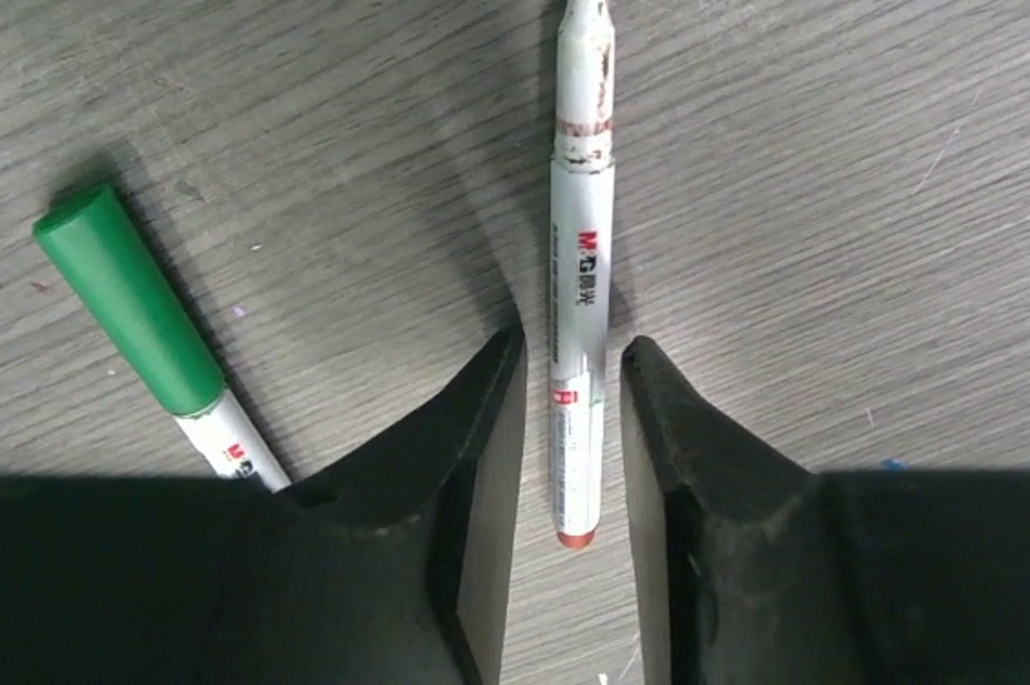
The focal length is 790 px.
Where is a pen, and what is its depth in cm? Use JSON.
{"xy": [586, 37], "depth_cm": 11.1}
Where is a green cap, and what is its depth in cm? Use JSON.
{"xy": [86, 237], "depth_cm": 11.1}
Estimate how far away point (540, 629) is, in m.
0.22
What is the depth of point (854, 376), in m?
0.17
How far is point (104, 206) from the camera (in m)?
0.11
